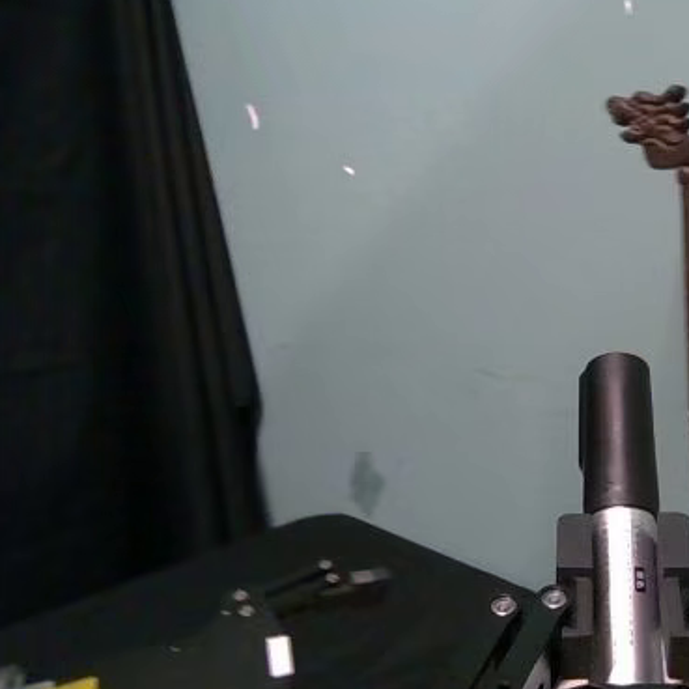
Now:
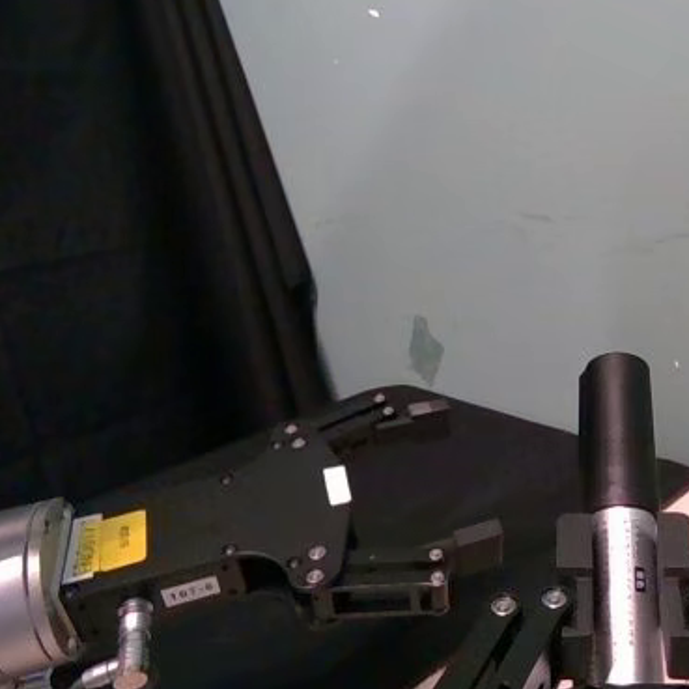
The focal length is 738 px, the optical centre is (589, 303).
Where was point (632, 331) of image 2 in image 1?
[565, 488]
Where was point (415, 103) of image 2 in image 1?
[380, 255]
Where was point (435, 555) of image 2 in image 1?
out of view
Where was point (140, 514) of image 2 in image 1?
[90, 682]
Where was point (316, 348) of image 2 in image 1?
[256, 469]
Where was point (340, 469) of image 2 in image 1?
[283, 639]
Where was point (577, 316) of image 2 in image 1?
[516, 468]
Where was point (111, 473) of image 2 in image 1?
[24, 593]
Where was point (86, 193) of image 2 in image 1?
[47, 307]
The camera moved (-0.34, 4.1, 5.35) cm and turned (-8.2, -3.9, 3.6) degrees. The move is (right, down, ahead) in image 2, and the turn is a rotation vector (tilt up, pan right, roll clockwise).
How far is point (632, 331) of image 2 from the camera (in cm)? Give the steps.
Match in image 1: (565, 488)
Lens distortion: small
With the camera's turn undone = (565, 488) rotated by (8.2, 3.9, -3.6) degrees = (623, 379)
Shift in y = 379 - 331 = 48 px
Pixels from centre = 379 - 303 = 76 px
Depth = (focal length * move down - pixels from centre * move ahead) / shift = (738 * 4.1 - 76 * 5.35) / 48 = (3025.8 - 406.6) / 48 = 2619.2 / 48 = 54.6 cm
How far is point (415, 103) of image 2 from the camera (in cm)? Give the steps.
Match in image 1: (380, 255)
Lens distortion: small
With the camera's turn undone = (380, 255) rotated by (8.2, 3.9, -3.6) degrees = (424, 161)
Shift in y = 161 - 103 = 58 px
Pixels from centre = 161 - 303 = -142 px
Depth = (focal length * move down - pixels from centre * move ahead) / shift = (738 * 4.1 - (-142) * 5.35) / 58 = (3025.8 - (-759.7)) / 58 = 3785.5 / 58 = 65.3 cm
